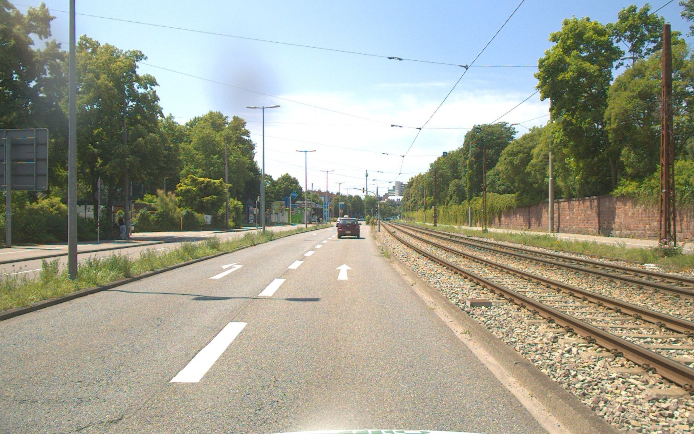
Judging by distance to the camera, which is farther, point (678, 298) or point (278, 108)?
point (278, 108)

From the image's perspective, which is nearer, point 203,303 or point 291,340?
point 291,340

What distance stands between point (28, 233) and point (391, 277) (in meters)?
26.9

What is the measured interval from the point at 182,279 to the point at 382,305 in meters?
6.03

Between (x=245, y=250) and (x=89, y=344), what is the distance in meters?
19.6

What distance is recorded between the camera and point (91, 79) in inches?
1651

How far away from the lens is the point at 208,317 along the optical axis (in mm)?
8458

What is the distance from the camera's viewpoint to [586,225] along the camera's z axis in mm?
37788

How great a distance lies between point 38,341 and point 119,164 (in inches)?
1490

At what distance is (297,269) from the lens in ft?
55.4

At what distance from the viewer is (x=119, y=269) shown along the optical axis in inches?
528

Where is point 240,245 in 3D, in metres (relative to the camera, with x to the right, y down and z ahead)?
(-5.45, 1.46, 28.30)

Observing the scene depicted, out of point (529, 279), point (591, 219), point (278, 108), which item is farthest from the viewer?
point (278, 108)

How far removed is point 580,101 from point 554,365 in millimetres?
32749

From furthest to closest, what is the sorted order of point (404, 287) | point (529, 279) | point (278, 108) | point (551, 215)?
point (551, 215) → point (278, 108) → point (529, 279) → point (404, 287)

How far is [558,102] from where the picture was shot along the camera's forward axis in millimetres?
37123

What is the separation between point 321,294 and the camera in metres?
11.1

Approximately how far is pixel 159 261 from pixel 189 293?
222 inches

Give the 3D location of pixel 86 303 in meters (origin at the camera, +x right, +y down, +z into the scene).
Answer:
(-4.42, 1.42, 9.69)

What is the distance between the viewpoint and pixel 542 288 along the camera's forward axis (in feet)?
40.1

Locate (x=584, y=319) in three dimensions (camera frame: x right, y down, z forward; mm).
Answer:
(3291, 1439, 8276)

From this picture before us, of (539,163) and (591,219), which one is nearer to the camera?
(591,219)

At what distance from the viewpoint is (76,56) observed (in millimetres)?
12221
